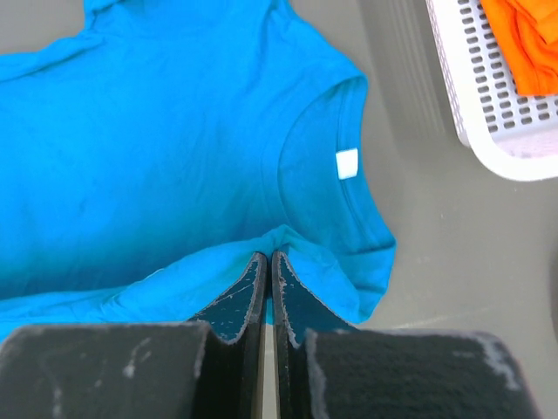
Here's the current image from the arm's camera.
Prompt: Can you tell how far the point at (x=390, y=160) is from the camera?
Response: Its depth is about 33.5 cm.

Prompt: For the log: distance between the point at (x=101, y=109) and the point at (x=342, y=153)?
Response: Estimated: 25.3 cm.

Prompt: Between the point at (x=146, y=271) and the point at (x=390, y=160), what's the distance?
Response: Best guess: 27.0 cm.

